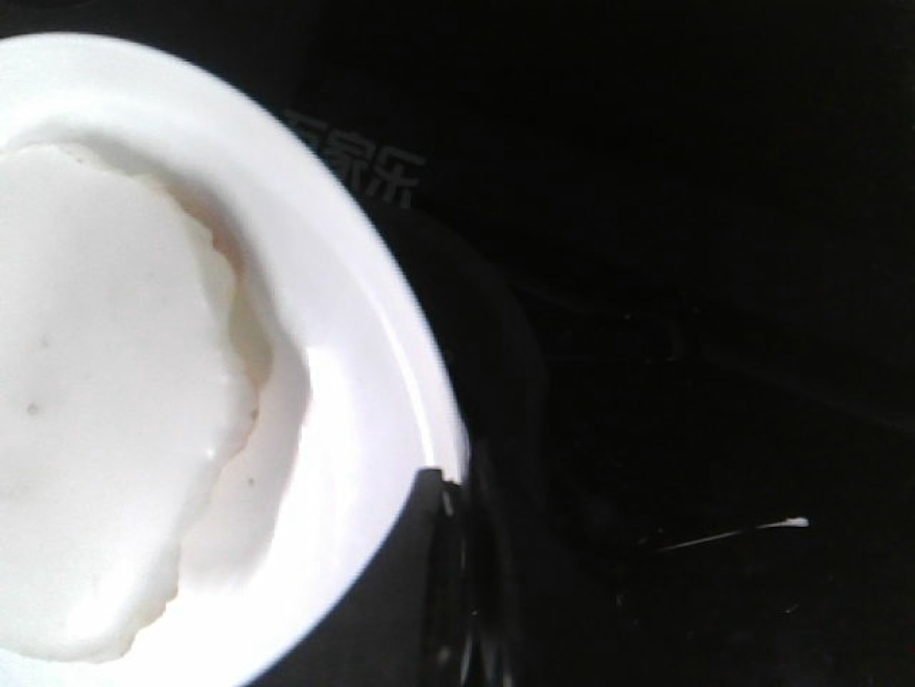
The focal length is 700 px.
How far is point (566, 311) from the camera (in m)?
0.184
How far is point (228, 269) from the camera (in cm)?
13.6
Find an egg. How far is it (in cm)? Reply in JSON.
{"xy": [129, 392], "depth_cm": 13.8}
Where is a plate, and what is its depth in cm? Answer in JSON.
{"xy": [358, 401], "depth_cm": 12.8}
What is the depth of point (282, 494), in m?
0.137
